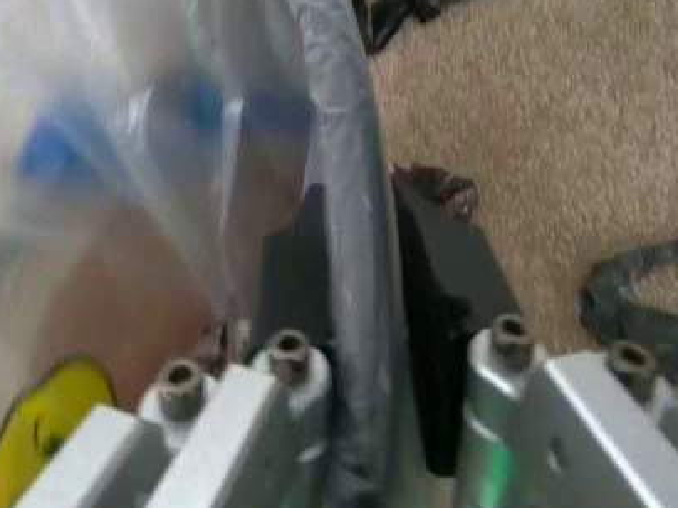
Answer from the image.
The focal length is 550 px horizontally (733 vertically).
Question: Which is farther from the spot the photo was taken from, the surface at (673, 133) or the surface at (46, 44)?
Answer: The surface at (673, 133).

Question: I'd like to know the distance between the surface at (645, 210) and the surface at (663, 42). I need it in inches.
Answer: 3.1 inches.

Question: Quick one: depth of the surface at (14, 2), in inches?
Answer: 6.1 inches.

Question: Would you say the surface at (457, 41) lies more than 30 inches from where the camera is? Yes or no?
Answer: No.

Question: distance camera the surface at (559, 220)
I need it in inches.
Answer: 13.1 inches.

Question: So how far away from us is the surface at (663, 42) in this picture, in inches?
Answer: 12.9 inches.

